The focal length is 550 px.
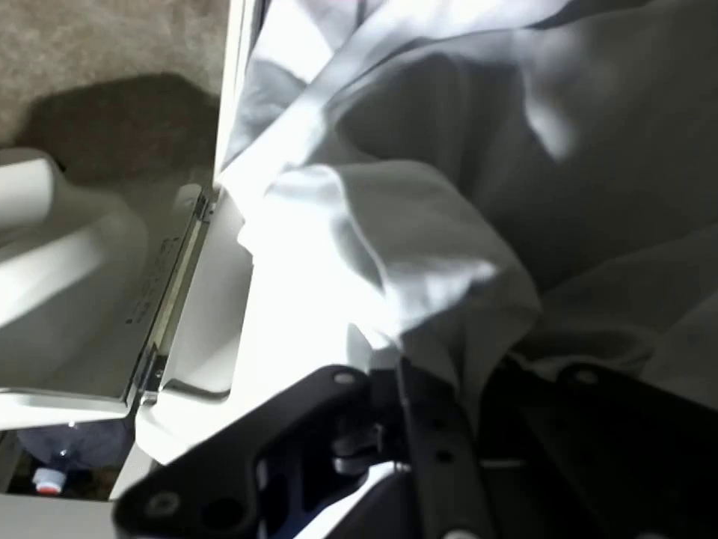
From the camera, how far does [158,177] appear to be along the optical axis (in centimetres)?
130.4

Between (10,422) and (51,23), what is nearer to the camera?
(10,422)

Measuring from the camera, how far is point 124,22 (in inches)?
42.37

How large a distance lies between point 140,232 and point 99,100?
61.6 centimetres

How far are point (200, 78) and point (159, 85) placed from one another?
9.2cm

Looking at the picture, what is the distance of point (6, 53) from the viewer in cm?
111.0

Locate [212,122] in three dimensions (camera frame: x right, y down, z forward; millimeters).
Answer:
(-331, -331, 1219)

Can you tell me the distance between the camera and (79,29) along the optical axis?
3.552ft

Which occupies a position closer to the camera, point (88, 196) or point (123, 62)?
point (88, 196)

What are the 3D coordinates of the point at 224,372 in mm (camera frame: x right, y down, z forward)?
(-130, 99, 522)

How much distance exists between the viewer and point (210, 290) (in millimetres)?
642

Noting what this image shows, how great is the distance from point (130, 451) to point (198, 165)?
82.2cm

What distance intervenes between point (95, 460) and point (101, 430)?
78 millimetres

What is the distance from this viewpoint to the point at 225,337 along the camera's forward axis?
1.861 ft

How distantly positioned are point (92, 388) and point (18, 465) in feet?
4.163

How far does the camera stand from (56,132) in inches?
48.31

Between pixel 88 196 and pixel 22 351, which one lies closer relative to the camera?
pixel 22 351

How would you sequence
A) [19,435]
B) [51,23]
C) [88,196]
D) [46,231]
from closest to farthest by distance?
[46,231] → [88,196] → [51,23] → [19,435]

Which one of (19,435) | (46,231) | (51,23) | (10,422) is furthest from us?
(19,435)

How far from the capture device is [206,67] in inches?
44.81

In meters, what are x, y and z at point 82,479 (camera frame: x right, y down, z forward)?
(-0.746, 0.567, 1.441)

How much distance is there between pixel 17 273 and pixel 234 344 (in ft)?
0.811

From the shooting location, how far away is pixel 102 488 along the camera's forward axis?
1.456m
